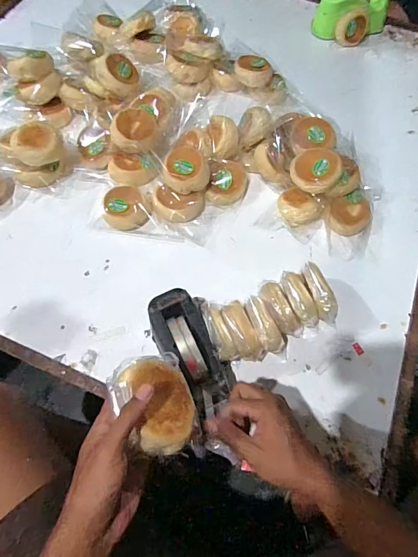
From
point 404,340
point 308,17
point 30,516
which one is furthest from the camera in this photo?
point 308,17

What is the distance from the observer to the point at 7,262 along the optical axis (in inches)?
28.01

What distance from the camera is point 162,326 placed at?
22.05 inches

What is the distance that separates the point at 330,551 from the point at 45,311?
1.809 feet

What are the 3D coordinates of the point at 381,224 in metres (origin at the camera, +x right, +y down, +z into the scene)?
(0.345, -0.108, 0.715)

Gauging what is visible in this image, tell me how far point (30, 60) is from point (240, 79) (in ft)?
1.444

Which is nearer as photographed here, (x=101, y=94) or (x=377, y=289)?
(x=377, y=289)

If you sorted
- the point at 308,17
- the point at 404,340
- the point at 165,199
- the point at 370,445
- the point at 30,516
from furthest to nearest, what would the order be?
the point at 308,17, the point at 165,199, the point at 404,340, the point at 370,445, the point at 30,516

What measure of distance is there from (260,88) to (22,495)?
2.744 feet

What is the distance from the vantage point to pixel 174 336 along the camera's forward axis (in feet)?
1.767

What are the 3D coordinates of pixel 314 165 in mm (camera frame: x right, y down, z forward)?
(199, -215, 672)

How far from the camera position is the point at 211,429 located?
44.9cm

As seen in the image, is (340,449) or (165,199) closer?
(340,449)

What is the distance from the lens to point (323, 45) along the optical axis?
954 millimetres

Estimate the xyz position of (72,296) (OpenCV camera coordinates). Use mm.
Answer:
(-244, 30, 689)

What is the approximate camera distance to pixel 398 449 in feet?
1.849

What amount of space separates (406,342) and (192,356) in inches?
14.96

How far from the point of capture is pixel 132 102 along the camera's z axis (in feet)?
2.457

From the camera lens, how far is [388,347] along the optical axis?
62.8 centimetres

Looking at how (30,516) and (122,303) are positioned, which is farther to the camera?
(122,303)

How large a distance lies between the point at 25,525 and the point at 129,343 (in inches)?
10.36

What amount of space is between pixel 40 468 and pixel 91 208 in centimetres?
43.8

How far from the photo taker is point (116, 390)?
382mm
